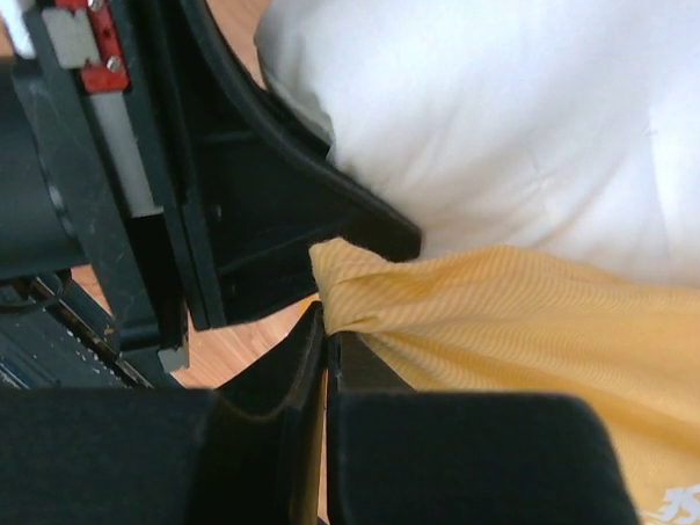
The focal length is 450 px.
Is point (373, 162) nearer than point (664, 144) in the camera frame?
Yes

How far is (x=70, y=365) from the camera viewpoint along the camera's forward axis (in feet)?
1.199

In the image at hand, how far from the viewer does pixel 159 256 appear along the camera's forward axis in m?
0.121

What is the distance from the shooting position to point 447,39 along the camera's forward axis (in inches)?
5.43

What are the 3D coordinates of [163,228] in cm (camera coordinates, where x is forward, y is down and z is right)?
(11.9, -0.9, -4.9)

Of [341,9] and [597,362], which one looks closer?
[341,9]

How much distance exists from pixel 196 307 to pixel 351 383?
0.230ft

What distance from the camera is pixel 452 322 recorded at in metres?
0.147

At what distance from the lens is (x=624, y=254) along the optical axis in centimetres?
18.7

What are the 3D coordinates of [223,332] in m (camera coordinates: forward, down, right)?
(0.357, 0.055, -0.101)

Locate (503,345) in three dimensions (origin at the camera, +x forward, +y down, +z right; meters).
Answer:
(0.164, 0.030, 0.056)

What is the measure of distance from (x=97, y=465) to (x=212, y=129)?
0.323 ft

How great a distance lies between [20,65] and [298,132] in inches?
2.96

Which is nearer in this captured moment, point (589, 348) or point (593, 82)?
point (593, 82)

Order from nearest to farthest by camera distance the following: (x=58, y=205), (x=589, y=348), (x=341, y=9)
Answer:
1. (x=58, y=205)
2. (x=341, y=9)
3. (x=589, y=348)

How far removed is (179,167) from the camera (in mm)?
107

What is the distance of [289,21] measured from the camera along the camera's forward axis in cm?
13.4

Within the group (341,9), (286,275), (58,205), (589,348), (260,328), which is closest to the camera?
(58,205)

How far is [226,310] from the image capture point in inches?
5.56

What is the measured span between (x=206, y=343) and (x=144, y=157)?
0.287m

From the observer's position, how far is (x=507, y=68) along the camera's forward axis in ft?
0.466

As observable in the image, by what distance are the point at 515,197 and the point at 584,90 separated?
0.043 metres

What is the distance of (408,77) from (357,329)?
78mm
